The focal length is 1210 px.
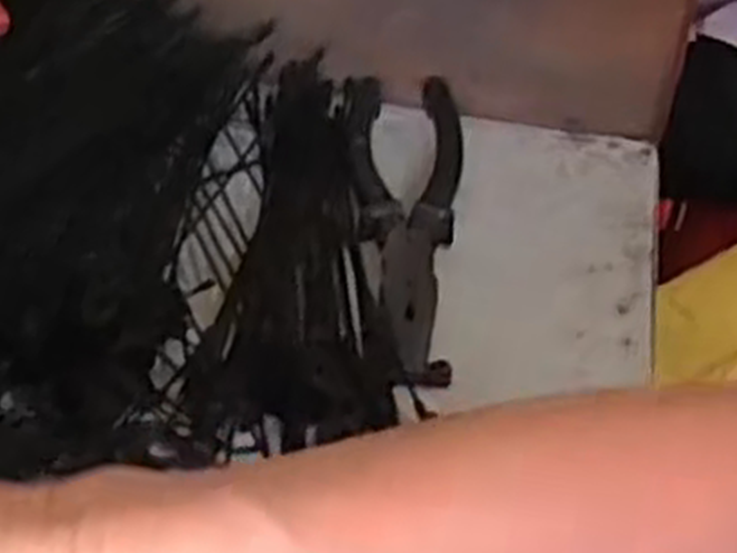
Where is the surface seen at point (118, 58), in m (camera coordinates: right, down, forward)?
(-0.113, -0.099, 0.548)

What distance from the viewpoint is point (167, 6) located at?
0.591 m

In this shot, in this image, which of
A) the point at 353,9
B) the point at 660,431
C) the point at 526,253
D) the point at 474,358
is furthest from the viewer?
the point at 353,9

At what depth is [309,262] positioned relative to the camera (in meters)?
0.488

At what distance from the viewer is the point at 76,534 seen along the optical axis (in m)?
0.284

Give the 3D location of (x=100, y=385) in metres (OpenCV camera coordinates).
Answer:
(-0.093, 0.038, 0.429)

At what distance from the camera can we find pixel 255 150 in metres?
0.546

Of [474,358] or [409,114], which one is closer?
[474,358]

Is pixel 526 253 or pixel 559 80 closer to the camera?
pixel 526 253

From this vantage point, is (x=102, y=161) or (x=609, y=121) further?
(x=609, y=121)

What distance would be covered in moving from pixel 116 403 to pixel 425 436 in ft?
0.468

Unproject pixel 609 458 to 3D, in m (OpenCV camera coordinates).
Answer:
(0.065, 0.048, 0.325)

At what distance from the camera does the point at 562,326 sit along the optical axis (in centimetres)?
48.6

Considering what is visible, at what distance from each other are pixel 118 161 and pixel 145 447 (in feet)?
0.461

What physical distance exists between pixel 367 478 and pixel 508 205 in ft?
0.833

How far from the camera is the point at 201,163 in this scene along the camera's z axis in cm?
54.1

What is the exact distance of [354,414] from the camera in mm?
435

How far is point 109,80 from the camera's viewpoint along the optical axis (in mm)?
546

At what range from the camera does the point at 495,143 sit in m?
0.590

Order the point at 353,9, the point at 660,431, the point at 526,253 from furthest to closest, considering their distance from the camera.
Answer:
the point at 353,9 > the point at 526,253 > the point at 660,431

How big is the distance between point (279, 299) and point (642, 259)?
0.527 ft

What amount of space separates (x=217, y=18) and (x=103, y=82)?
0.249 ft

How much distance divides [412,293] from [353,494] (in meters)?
0.177
